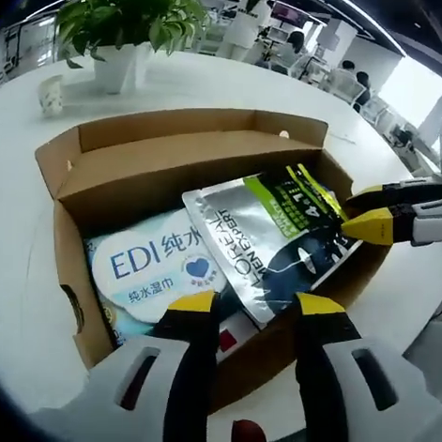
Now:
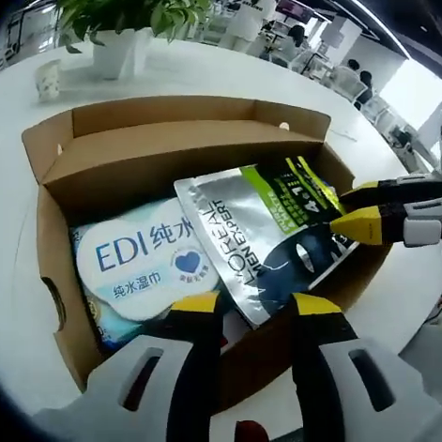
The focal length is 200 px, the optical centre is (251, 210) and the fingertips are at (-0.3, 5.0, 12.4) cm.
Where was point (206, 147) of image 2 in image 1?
[211, 160]
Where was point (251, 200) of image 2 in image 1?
[254, 208]
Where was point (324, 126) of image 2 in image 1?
[321, 133]
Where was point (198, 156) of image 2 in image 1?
[203, 168]
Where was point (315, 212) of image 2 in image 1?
[316, 217]
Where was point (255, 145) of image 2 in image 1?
[257, 156]
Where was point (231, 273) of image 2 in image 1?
[238, 277]
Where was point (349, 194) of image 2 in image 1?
[354, 198]
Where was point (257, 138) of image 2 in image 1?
[259, 148]
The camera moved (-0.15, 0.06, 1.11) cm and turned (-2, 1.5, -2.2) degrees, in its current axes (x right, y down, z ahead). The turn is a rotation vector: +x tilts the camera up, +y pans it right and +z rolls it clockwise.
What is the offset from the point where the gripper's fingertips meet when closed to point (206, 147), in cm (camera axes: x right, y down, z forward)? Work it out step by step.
Same point in image 1: (211, 160)
Lens distortion: small
Corrected for the turn = (211, 160) rotated by (2, -1.5, 2.2) degrees = (207, 151)
Parallax in y = 151 − 147 = 4 px, too small to triangulate
Depth ≈ 14.5 cm
Right of the camera ≈ -3.4 cm
Down from the camera ≈ -4.8 cm
Offset = (right, down, depth) − fingertips = (-3.4, -4.8, 14.5) − (-0.3, 5.0, 12.4) = (-3.1, -9.8, 2.1) cm
Would the fingertips close on that exact spot? no
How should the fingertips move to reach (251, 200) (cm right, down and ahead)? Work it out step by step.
Same point in image 1: (254, 208)
Lens distortion: small
Corrected for the turn = (254, 208) rotated by (2, -1.5, 2.2) degrees = (249, 201)
Parallax in x = 249 − 251 = -2 px, too small to triangulate
Depth ≈ 16.2 cm
Right of the camera = (x − centre x) × depth ÷ focal length = (251 − 251) × 16.2 ÷ 200 = 0.0 cm
Down from the camera = (y − centre y) × depth ÷ focal length = (200 − 210) × 16.2 ÷ 200 = -0.8 cm
Offset = (right, down, depth) − fingertips = (0.0, -0.8, 16.2) − (-0.3, 5.0, 12.4) = (0.3, -5.8, 3.8) cm
Would the fingertips close on that exact spot? no
